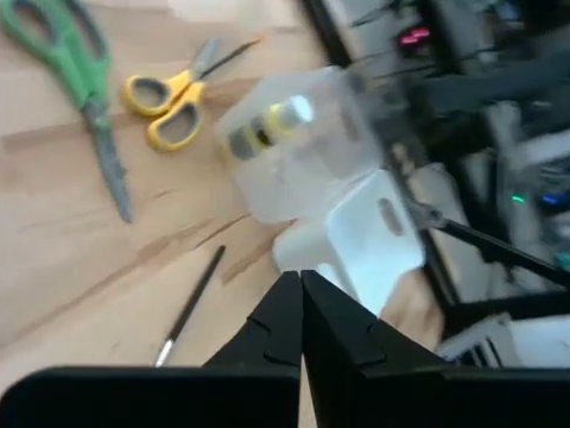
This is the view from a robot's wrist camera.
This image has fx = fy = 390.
The thin brush at (x=191, y=303) left of the gripper? (Y/N)
Answer:
Y
For the tool to point directly at the thin brush at (x=191, y=303), does it move up or down in the camera picture?
Answer:
Down
how far do the fingers have to go forward to get to the thin brush at (x=191, y=303)
Answer:
0.184 m
